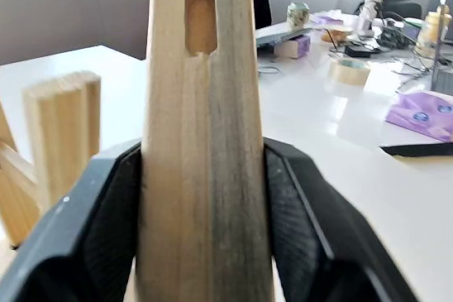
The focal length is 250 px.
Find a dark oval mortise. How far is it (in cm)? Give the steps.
Pixel: (201, 15)
Opposite edges: (184, 15), (215, 15)
Apparent size = 215 - 184 = 31 px
Physical size: about 1.1 cm
Distance from the camera = focal length * physical size / apparent size = 250 * 1.1 / 31 = 8.9 cm
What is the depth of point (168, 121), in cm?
8.4
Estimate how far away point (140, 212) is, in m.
0.080
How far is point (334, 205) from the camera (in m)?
0.058
